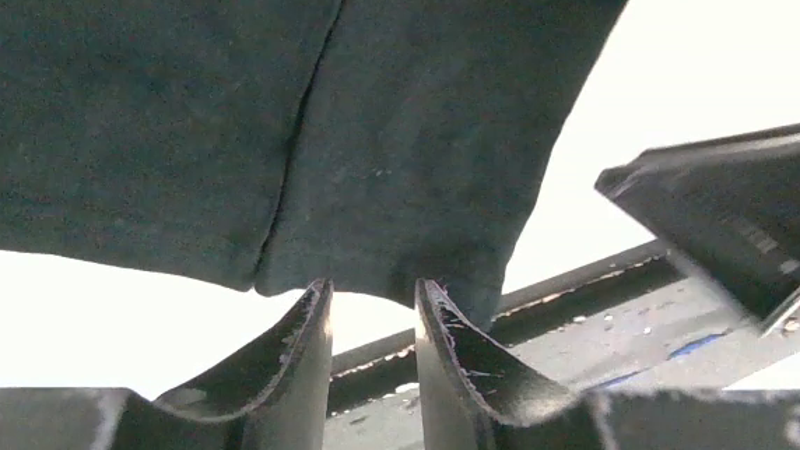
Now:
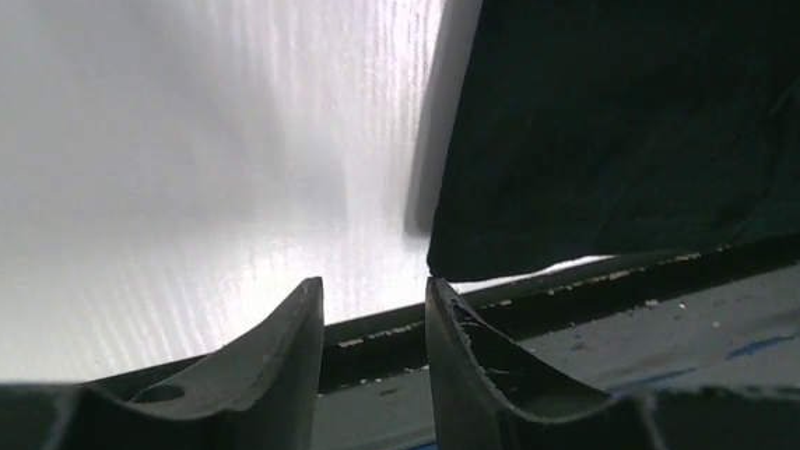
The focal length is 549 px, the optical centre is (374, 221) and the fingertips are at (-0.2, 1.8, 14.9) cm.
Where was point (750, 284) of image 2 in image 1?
[667, 292]
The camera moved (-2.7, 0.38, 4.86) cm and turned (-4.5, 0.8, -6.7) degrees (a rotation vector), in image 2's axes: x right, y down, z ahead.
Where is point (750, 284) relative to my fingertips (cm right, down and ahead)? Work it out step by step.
Match in image 1: (667, 292)
Lens distortion: small
Without the rotation = (667, 292) rotated by (4.5, -0.8, 6.7) degrees = (647, 281)
Shift in x = 647 - 750 = -103 px
Pixels from centre = 647 - 374 = 273 px
Depth = (focal length · move right - pixels from centre · move ahead) / shift = (549 · (-2.7) - 273 · 4.86) / (-103) = (-1482.3 - 1326.78) / (-103) = -2809.08 / (-103) = 27.3 cm
Right of the camera ≈ 19.0 cm
Down from the camera ≈ 3.2 cm
From the fingertips = (right, down, depth) - fingertips = (19.0, 3.2, 27.3) - (-0.2, 1.8, 14.9) = (19.2, 1.4, 12.4) cm
Between the fingers? no
